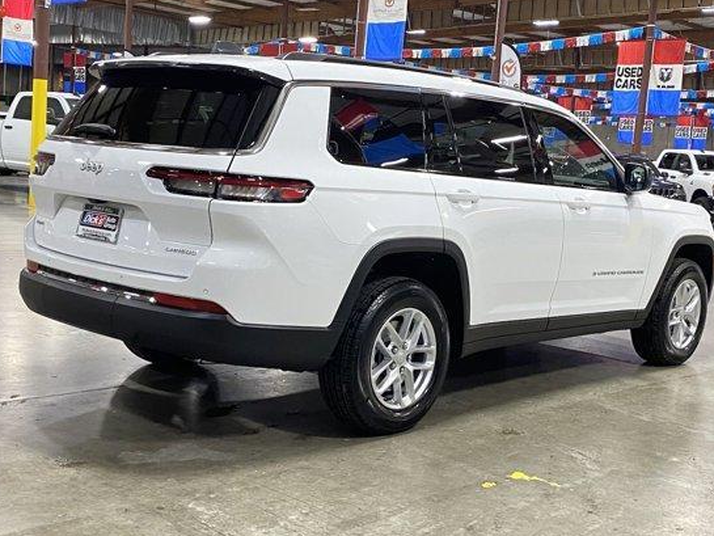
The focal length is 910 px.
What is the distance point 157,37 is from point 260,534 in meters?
41.5

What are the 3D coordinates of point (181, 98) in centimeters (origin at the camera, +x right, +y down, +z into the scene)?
(-81, -78, 422)

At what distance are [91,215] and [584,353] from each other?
4.16 meters

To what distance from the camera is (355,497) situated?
377 cm

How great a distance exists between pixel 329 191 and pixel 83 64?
37.6 meters

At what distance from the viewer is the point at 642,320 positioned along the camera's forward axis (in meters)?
6.34

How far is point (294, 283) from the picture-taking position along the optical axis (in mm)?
4016

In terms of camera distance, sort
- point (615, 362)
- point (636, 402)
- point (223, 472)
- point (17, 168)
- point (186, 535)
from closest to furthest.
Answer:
point (186, 535)
point (223, 472)
point (636, 402)
point (615, 362)
point (17, 168)

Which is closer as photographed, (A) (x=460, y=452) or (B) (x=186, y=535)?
(B) (x=186, y=535)

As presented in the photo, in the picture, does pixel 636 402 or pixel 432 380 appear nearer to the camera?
pixel 432 380

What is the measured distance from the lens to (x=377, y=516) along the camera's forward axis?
358cm

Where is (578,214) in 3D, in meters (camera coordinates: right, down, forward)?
(1.35, -0.33, 5.51)

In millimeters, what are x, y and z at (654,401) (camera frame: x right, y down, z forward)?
(1863, 837, 5668)

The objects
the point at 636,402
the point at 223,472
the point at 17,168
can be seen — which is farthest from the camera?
the point at 17,168

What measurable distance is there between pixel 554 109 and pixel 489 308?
1435mm

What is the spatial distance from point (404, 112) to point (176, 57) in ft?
3.80

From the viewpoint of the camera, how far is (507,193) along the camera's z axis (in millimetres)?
4988

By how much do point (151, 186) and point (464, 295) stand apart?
175cm

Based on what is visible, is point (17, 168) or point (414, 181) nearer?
point (414, 181)

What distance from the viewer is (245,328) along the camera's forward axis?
3.96 m

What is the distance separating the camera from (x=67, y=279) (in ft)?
14.6

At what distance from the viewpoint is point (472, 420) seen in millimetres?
5015

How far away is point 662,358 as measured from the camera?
21.7ft
